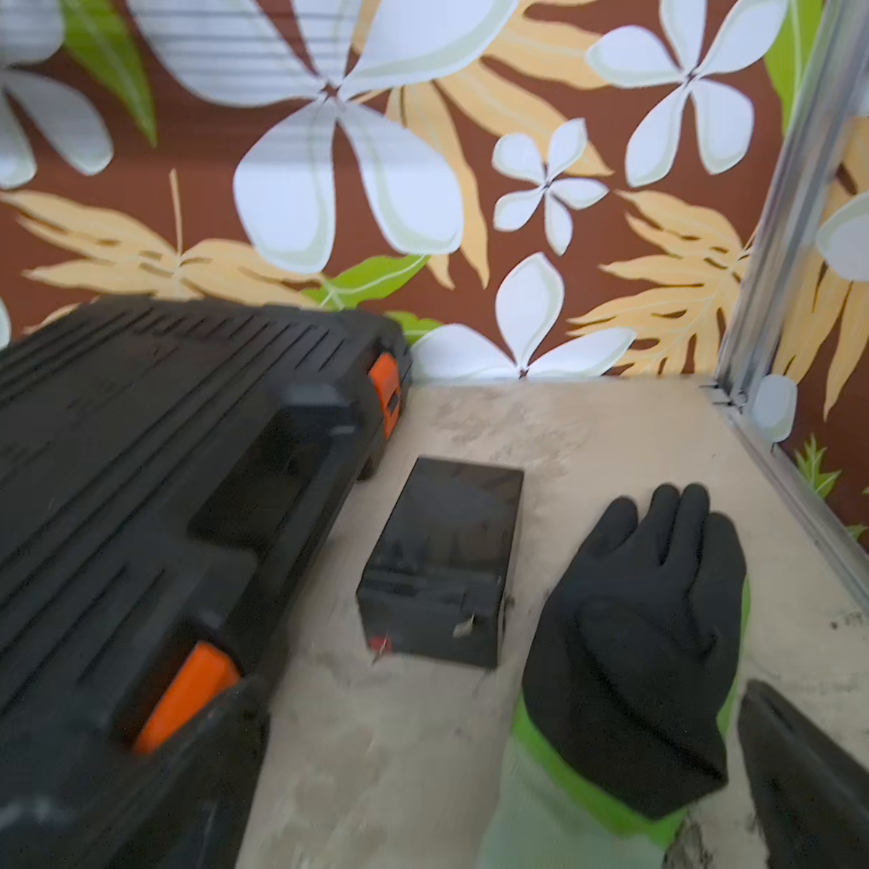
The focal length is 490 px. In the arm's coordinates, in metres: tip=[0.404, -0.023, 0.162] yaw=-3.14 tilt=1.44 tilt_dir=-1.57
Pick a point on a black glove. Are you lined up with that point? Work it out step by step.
Black glove: at (643, 640)
Going straight down, the gripper lands at: (493, 846)
Gap right in the image ~ 0.072 m
Gap up in the image ~ 0.094 m
Image right, in the arm's axes = (cos(yaw), sin(yaw)) = (cos(-3.14), sin(-3.14)) = (-1.000, -0.002)
Image up, in the arm's axes = (-sin(yaw), cos(yaw)) = (0.002, -1.000)
Move = gap right * image right + gap up * image up = 0.072 * (-1.000, -0.002) + 0.094 * (0.002, -1.000) = (-0.072, -0.094) m
New position = tip + move = (0.404, -0.023) + (-0.072, -0.094) = (0.332, -0.117) m
Length of the move = sqrt((-0.072)**2 + (-0.094)**2) = 0.118 m
Lined up (within 0.02 m)? 0.118 >= 0.02, so no
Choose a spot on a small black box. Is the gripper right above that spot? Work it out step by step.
Small black box: at (440, 571)
Going straight down, the gripper lands at: (493, 846)
Gap right in the image ~ -0.027 m
Gap up in the image ~ 0.109 m
Image right, in the arm's axes = (cos(yaw), sin(yaw)) = (cos(-3.14), sin(-3.14)) = (-1.000, -0.002)
Image up, in the arm's axes = (-sin(yaw), cos(yaw)) = (0.002, -1.000)
Move = gap right * image right + gap up * image up = -0.027 * (-1.000, -0.002) + 0.109 * (0.002, -1.000) = (0.027, -0.109) m
New position = tip + move = (0.404, -0.023) + (0.027, -0.109) = (0.431, -0.132) m
Length of the move = sqrt(0.027**2 + (-0.109)**2) = 0.112 m
Lined up (within 0.02 m)? 0.112 >= 0.02, so no
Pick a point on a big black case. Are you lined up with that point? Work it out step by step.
Big black case: at (64, 526)
Going straight down, the gripper lands at: (493, 846)
Gap right in the image ~ -0.193 m
Gap up in the image ~ 0.104 m
Image right, in the arm's axes = (cos(yaw), sin(yaw)) = (cos(-3.14), sin(-3.14)) = (-1.000, -0.002)
Image up, in the arm's axes = (-sin(yaw), cos(yaw)) = (0.002, -1.000)
Move = gap right * image right + gap up * image up = -0.193 * (-1.000, -0.002) + 0.104 * (0.002, -1.000) = (0.193, -0.104) m
New position = tip + move = (0.404, -0.023) + (0.193, -0.104) = (0.597, -0.127) m
Length of the move = sqrt(0.193**2 + (-0.104)**2) = 0.219 m
Lined up (within 0.02 m)? 0.219 >= 0.02, so no
